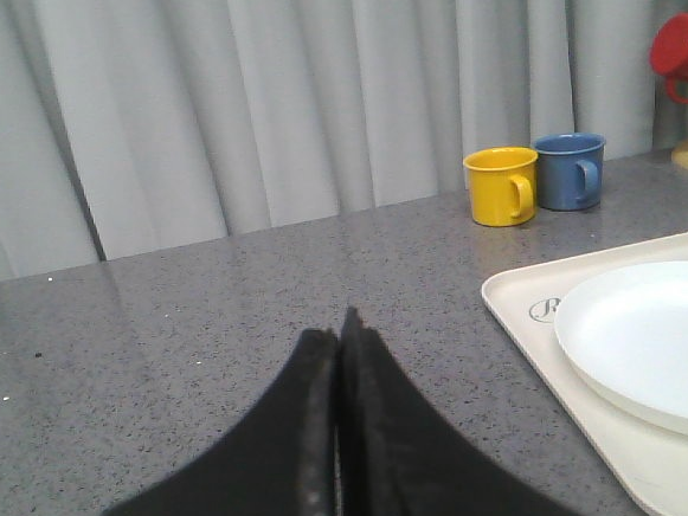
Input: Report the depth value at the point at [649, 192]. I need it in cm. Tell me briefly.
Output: 65.5 centimetres from the camera.
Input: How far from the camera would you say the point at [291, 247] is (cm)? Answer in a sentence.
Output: It's roughly 67.5 centimetres from the lens.
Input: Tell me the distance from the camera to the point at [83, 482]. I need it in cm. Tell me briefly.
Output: Close to 37.4 centimetres.
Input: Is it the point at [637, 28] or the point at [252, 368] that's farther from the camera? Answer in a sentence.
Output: The point at [637, 28] lies farther out.
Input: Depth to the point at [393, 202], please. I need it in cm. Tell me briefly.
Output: About 75.9 centimetres from the camera.
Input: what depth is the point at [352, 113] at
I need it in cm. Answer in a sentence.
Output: It's roughly 71.4 centimetres from the lens.
